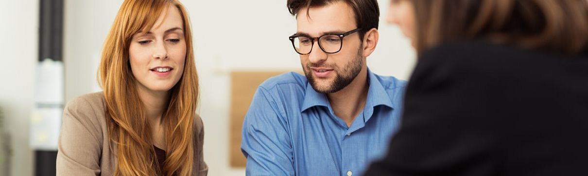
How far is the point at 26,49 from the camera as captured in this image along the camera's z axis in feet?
11.8

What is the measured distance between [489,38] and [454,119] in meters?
0.14

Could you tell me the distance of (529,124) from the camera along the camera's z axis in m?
0.70

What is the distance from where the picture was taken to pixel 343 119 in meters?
2.07

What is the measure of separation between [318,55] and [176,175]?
62 centimetres

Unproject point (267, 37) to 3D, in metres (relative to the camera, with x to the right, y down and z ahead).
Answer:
(-0.17, -0.32, 3.73)

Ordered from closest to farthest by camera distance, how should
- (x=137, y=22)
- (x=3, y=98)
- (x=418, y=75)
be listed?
(x=418, y=75) → (x=137, y=22) → (x=3, y=98)

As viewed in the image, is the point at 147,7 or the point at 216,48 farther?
the point at 216,48

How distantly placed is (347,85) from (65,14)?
232 centimetres

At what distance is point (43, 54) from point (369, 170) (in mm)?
3233

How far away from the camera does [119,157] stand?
1834 mm

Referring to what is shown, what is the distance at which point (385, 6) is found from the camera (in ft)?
12.1

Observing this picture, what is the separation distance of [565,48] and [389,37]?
3012 mm

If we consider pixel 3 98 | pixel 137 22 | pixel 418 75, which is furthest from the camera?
pixel 3 98

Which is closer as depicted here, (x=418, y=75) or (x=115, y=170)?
(x=418, y=75)

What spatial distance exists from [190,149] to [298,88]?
43cm

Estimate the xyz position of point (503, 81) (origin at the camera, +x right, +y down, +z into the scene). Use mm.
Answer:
(252, -8, 706)

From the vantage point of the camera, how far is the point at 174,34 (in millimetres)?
1903

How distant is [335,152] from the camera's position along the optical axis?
2.00 m

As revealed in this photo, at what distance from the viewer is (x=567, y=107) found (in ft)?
2.30

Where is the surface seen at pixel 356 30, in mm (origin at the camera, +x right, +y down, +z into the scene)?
(217, -196, 2018)

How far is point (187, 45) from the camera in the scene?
1.96 metres
